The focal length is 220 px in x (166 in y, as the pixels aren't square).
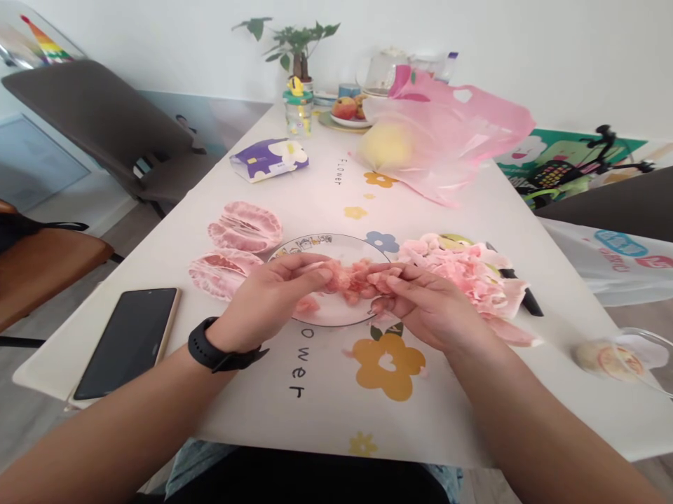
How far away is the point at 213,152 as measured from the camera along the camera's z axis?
4.273 feet

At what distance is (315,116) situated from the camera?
32.52 inches

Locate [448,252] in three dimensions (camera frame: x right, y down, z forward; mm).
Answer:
(180, 1, 356)

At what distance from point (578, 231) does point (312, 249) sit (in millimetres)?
821

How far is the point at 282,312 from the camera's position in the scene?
190mm

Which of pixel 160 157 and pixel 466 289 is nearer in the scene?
pixel 466 289

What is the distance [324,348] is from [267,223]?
261 mm

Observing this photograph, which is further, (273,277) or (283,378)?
(283,378)

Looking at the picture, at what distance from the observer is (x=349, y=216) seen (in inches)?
18.58

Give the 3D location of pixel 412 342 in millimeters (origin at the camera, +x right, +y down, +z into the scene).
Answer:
(107, 169, 309)

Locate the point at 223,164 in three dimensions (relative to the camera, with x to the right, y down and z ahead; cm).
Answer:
(-29.9, -30.5, 56.5)

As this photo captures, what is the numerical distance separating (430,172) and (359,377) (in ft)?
1.65

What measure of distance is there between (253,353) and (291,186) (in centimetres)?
47.4

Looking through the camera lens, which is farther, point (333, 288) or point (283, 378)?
point (283, 378)

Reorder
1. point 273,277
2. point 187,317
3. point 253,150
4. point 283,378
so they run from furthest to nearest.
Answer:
point 253,150, point 187,317, point 283,378, point 273,277

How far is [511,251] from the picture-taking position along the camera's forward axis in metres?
0.44

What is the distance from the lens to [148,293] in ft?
1.02

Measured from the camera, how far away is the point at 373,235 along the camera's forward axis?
441mm

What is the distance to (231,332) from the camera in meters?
0.19

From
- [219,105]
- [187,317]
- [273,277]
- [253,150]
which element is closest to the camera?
[273,277]

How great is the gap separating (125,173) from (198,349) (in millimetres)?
1049

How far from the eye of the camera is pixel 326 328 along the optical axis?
30.8 centimetres

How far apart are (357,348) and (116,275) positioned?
401mm
